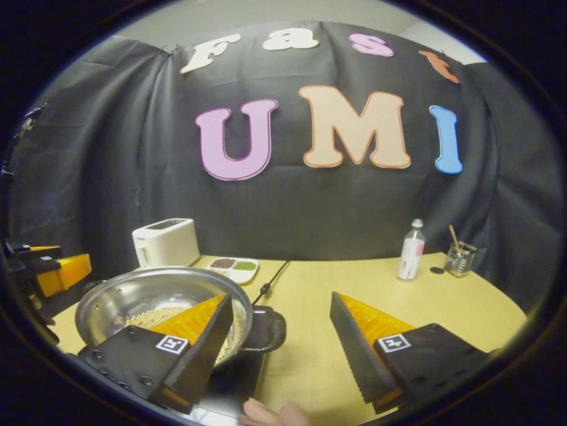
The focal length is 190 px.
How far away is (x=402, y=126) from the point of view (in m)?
0.480

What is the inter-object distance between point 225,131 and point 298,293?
0.604 m

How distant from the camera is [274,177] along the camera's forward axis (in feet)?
1.918

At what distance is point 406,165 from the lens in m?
0.514

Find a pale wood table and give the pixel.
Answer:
(375,289)

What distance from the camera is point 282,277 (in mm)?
524

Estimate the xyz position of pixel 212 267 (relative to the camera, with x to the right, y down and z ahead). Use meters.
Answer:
(-0.214, 0.186, 0.520)

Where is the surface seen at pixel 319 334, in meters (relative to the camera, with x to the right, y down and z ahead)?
(0.069, 0.261, 0.286)

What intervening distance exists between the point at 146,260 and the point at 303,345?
0.448 metres

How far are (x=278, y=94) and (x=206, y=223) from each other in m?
0.570

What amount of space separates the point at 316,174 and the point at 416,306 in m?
0.506

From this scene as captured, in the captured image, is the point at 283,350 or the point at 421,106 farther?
the point at 421,106

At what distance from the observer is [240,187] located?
606mm

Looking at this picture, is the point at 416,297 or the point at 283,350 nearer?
the point at 283,350

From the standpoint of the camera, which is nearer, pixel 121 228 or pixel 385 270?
pixel 385 270

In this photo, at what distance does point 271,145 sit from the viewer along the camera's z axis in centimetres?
56.0

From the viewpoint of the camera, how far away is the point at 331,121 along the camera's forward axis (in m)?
0.512

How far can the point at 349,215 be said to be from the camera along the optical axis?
58.5 cm
